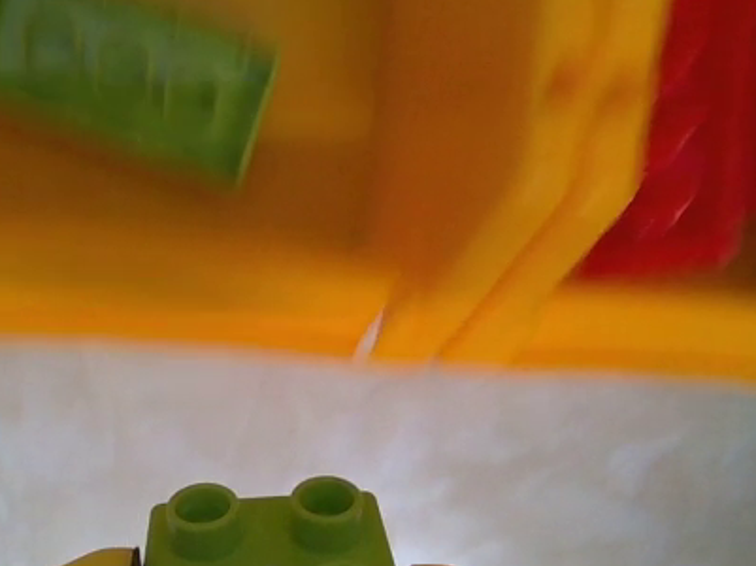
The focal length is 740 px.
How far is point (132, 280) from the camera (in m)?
0.141
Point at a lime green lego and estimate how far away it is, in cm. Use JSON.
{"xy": [72, 53], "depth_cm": 16.0}
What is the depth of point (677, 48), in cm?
14.2
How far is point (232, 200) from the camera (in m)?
0.182
